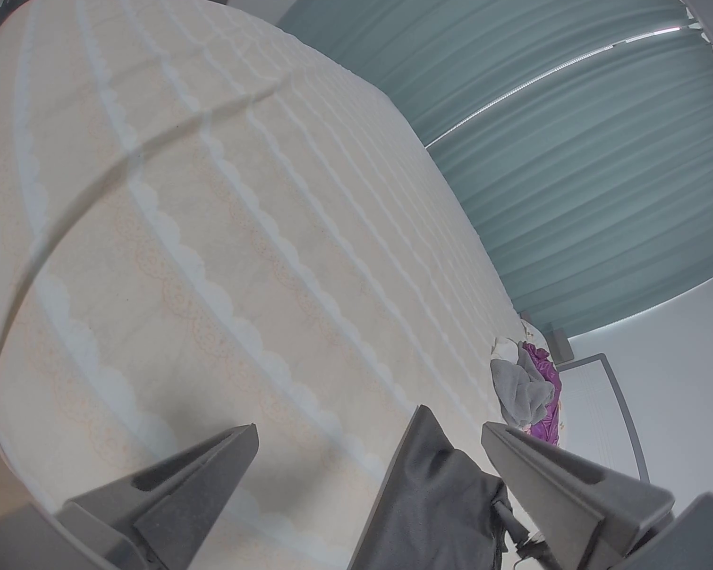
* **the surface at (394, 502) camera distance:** 146 mm
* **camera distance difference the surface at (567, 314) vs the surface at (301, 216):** 1165 mm
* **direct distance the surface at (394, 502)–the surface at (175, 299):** 210 mm
